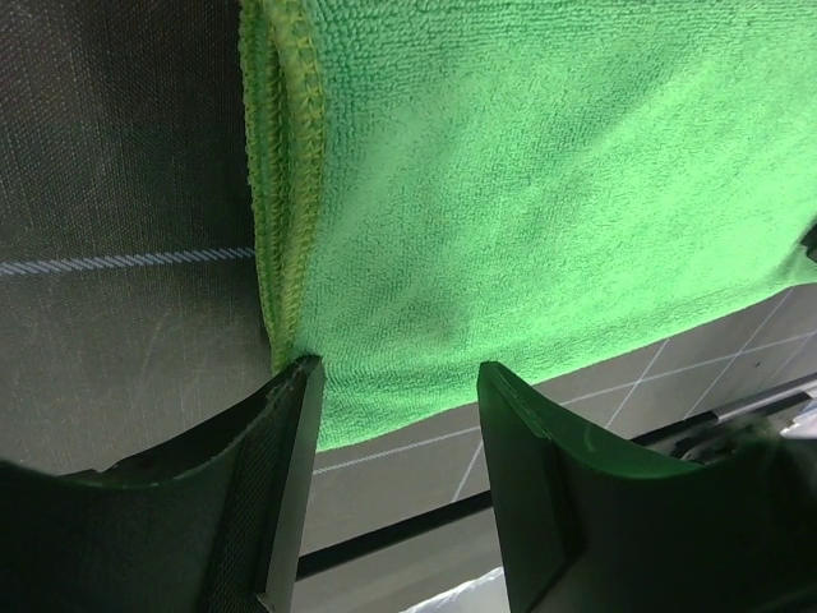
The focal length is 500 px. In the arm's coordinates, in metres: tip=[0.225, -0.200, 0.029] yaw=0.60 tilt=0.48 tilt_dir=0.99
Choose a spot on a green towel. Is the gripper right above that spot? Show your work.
Green towel: pixel (545, 185)
Where the gripper would land: (385, 349)
Error right in the image: about 0.048 m
Error up in the image: about 0.047 m
Image right, in the arm's axes = (cos(yaw), sin(yaw)) = (cos(0.60), sin(0.60)) = (0.825, 0.565)
Image up, in the arm's axes = (-sin(yaw), cos(yaw)) = (-0.565, 0.825)
Move = error right * image right + error up * image up = 0.048 * (0.825, 0.565) + 0.047 * (-0.565, 0.825) = (0.013, 0.066) m
Target = tip + move = (0.225, -0.200) + (0.013, 0.066) = (0.238, -0.134) m
Distance to move = sqrt(0.013^2 + 0.066^2) = 0.067 m
Lined up (within 0.02 m)? 0.067 >= 0.02, so no
